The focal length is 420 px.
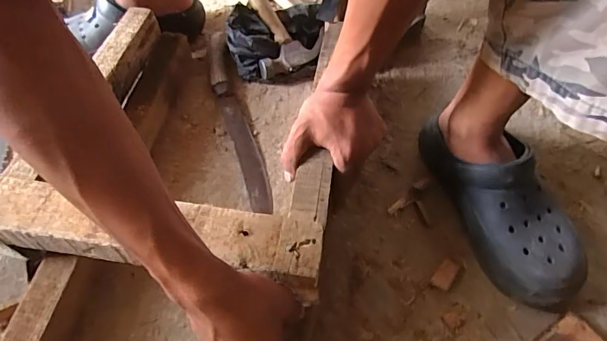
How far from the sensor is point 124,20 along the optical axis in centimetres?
61.7

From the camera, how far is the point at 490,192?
0.483 meters

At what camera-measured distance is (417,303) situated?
1.610 ft

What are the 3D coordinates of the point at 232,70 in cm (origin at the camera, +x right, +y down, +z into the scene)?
(-11.6, -16.3, 68.2)

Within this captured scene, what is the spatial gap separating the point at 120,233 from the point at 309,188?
0.199 metres

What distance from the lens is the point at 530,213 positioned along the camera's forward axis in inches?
18.80

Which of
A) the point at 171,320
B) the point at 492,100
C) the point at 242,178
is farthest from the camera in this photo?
the point at 242,178

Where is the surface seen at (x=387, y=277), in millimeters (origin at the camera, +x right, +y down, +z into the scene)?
(101, 129, 506)

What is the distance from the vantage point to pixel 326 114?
1.454 ft

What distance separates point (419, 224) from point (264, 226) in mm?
244

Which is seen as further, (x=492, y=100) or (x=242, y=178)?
(x=242, y=178)

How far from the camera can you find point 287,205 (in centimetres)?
56.6

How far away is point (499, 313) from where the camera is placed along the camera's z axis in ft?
1.583

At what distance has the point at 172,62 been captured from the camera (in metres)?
0.636

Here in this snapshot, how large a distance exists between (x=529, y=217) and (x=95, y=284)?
50.8 centimetres

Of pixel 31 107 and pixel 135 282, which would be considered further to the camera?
pixel 135 282

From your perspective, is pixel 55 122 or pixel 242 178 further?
pixel 242 178

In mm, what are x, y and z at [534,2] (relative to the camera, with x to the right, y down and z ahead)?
(170, -123, 309)

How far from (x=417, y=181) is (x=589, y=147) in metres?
0.261

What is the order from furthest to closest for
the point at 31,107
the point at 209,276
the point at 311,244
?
the point at 311,244, the point at 209,276, the point at 31,107

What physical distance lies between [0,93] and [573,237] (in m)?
0.543

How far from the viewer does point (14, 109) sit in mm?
245

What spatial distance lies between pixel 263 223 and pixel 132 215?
137 mm
